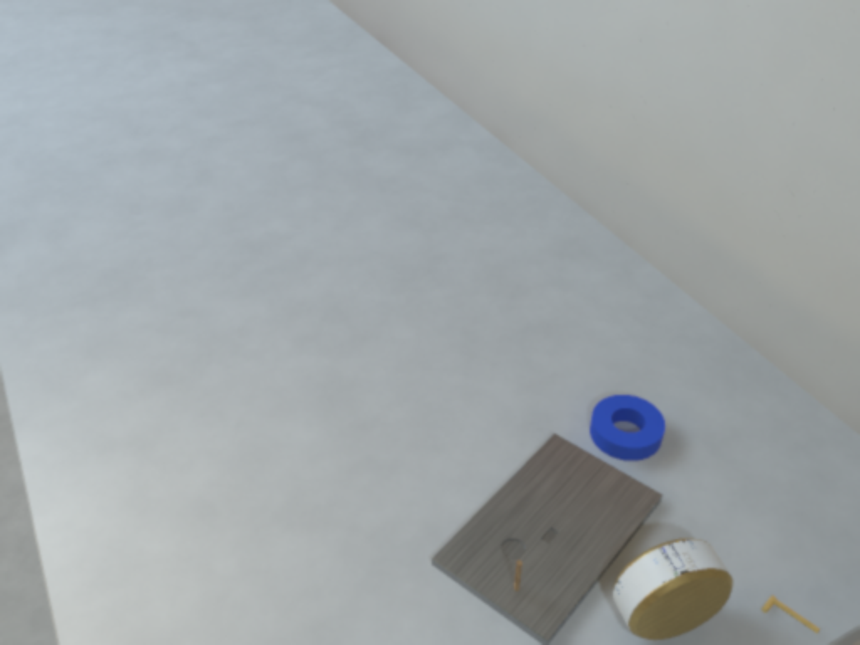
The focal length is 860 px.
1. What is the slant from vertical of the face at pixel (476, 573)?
90°
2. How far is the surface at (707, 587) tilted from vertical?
0°
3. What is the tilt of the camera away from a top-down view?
50°
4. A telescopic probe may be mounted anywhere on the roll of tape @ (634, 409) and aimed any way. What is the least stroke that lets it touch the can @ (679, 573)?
5.4 in
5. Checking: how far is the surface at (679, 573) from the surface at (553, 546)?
5.1 in
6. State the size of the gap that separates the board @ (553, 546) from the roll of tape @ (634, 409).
0.6 in
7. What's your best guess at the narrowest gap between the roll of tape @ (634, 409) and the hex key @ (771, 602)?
6.4 in
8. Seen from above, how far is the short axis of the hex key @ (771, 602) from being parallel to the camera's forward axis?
45°
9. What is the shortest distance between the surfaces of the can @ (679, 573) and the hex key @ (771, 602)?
1.8 in
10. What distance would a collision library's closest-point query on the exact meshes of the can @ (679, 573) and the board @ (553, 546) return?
1.1 in
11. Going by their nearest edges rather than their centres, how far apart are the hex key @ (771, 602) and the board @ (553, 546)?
4.4 in
